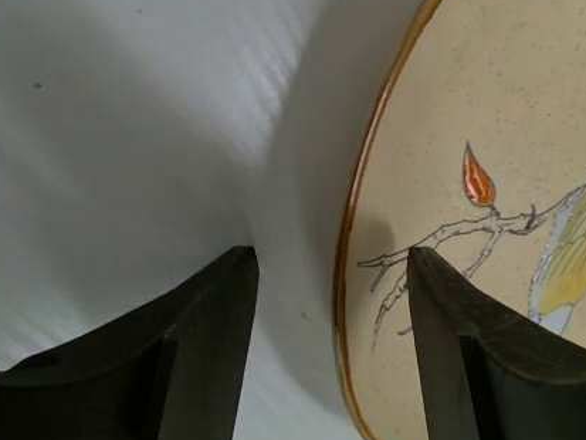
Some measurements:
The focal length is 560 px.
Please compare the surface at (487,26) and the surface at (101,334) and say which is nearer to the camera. surface at (101,334)
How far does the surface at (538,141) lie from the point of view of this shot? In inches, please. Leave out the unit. 6.3
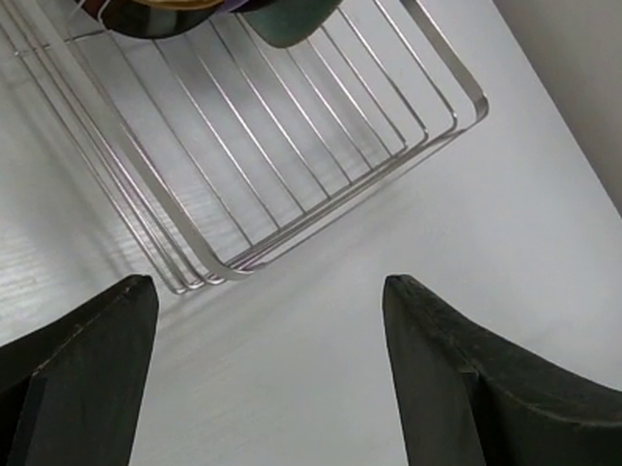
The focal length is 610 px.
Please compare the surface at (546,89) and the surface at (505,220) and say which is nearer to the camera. surface at (505,220)
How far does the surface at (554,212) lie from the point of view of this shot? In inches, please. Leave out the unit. 27.3
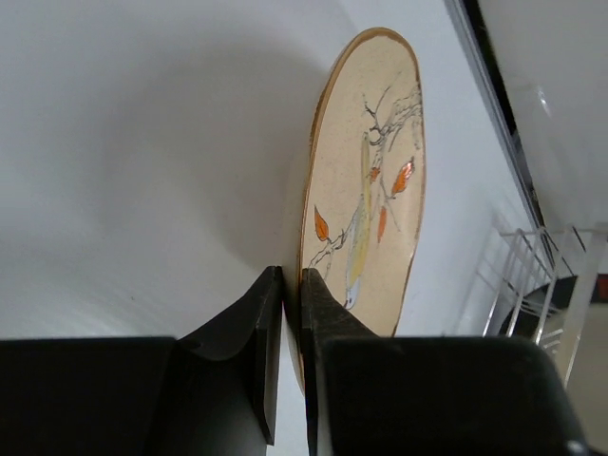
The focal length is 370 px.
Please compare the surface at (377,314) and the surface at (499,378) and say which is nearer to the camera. surface at (499,378)
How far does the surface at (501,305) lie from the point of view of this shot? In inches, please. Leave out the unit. 18.6
